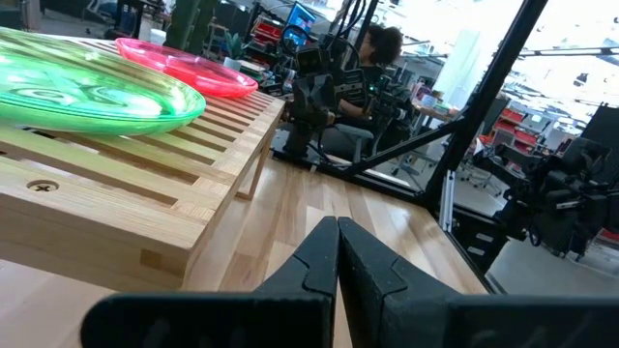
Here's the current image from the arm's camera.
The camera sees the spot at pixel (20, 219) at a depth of 11.7 cm.
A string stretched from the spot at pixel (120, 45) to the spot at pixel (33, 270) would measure 23.7 cm.
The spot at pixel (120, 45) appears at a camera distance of 33.6 cm.
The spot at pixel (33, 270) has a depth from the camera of 27.8 cm.
